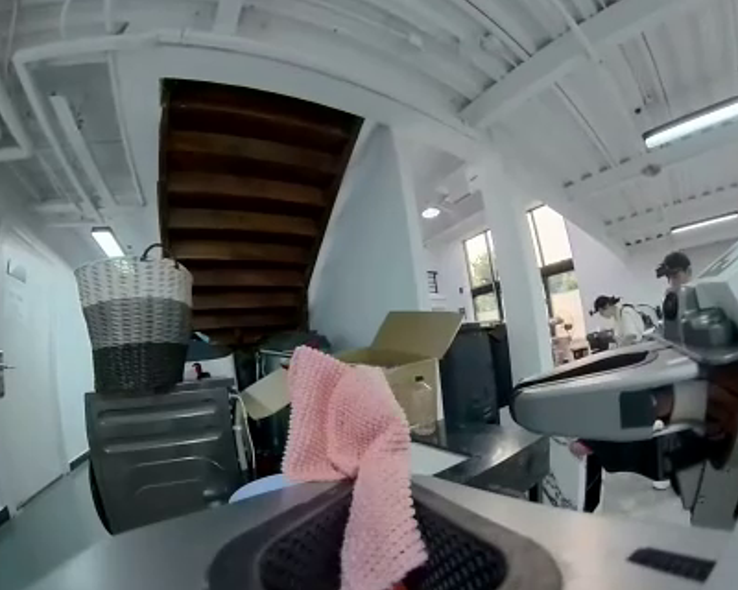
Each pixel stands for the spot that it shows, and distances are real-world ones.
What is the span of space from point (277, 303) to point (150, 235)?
1.58 meters

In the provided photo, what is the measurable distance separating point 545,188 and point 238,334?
3.58 m

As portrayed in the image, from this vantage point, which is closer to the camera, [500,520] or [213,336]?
[500,520]

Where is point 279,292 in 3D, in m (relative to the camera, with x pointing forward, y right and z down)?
(2.722, -0.888, -0.040)

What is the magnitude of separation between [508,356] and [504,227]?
1.00 meters

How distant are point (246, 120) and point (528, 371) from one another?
2495 millimetres

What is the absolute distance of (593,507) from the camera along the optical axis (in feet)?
3.22

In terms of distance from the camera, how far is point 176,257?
76.30 inches

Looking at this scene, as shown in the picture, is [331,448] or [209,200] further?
[209,200]

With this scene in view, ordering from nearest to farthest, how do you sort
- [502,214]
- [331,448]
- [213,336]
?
[331,448], [502,214], [213,336]

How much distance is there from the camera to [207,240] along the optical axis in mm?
2082

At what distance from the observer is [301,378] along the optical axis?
0.11m

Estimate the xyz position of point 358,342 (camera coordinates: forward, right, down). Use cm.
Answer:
(206.4, -7.7, 35.1)

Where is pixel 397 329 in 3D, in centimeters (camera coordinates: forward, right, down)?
(153.2, 15.9, 18.8)

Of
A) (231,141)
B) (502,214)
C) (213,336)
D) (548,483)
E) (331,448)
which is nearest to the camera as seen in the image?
(331,448)

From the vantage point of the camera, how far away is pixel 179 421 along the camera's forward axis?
77.1 cm

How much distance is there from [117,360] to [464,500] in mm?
995

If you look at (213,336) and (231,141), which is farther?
(213,336)

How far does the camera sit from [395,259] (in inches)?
67.62

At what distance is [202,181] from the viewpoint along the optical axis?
5.714 ft

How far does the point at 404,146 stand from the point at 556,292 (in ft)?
14.43

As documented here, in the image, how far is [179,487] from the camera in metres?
0.70

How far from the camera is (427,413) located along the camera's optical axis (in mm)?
1029
